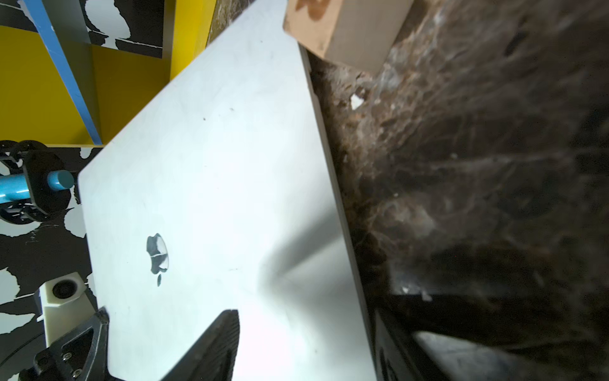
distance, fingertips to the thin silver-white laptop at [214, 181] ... 0.086 meters.
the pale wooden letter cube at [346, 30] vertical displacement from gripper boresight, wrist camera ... Up: 0.101 meters.
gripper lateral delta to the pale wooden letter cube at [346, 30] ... Right: 0.013 meters.
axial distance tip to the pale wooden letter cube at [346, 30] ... 0.018 meters.
